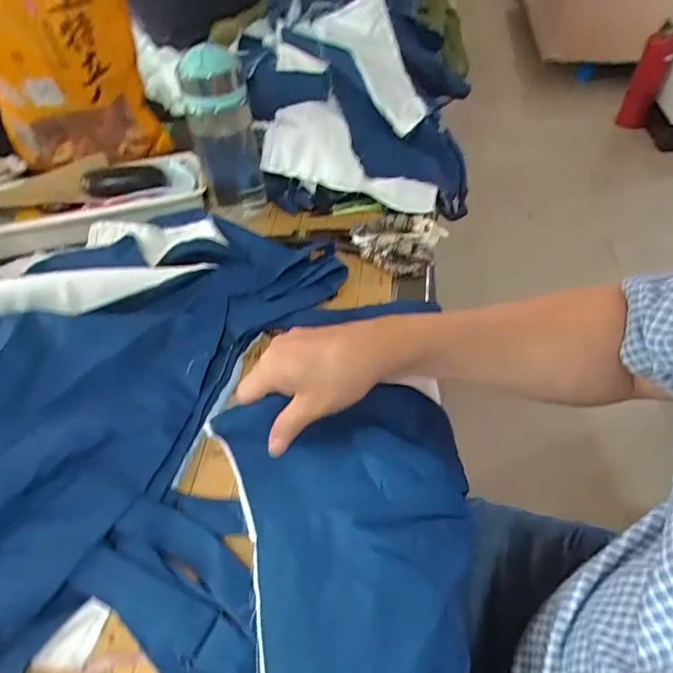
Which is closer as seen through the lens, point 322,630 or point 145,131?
point 322,630

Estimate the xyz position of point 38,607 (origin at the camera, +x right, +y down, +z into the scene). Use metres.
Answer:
(-0.184, 0.167, 0.303)

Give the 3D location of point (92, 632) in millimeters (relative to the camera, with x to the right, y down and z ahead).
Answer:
(-152, 184, 306)

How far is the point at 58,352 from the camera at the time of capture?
39.3 centimetres

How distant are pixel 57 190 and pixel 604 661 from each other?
690 millimetres

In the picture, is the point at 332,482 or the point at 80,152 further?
the point at 80,152

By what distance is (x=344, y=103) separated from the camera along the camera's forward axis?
54.4 cm

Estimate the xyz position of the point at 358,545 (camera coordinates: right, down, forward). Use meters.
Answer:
(0.014, 0.137, 0.323)

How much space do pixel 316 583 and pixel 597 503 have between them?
100.8 centimetres

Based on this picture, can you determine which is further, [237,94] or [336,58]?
[336,58]

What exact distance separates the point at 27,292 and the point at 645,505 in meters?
1.204

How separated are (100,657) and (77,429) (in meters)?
0.148

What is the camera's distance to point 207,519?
34.7cm

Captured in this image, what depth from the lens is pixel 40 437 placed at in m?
0.354

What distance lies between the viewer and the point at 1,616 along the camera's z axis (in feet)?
0.965

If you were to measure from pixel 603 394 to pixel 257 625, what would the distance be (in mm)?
301

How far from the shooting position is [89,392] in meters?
0.374

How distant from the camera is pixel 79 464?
1.145ft

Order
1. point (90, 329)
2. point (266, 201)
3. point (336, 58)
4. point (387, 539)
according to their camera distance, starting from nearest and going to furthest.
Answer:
point (387, 539) < point (90, 329) < point (336, 58) < point (266, 201)

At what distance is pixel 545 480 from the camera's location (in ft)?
3.644

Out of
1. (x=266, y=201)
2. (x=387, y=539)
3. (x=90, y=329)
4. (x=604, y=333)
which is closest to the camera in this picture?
(x=387, y=539)

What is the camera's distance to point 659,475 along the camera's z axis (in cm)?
105.5

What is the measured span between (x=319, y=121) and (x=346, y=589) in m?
0.447
